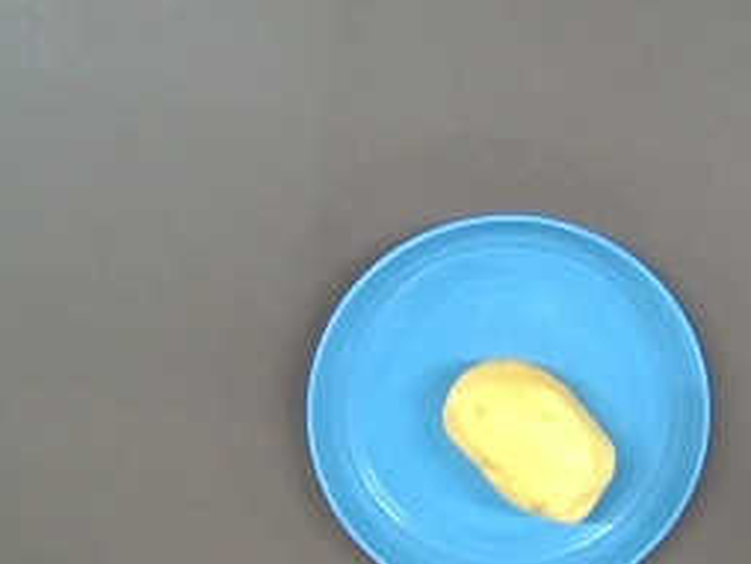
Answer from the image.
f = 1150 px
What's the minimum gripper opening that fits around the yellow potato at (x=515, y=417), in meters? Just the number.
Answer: 0.056
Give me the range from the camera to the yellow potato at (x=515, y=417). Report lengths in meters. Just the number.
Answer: 0.539
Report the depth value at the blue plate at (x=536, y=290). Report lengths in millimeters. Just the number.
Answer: 564
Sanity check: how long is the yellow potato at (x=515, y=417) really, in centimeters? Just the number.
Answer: 8.7
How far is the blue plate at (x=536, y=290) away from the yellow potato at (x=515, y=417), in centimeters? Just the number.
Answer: 6.9
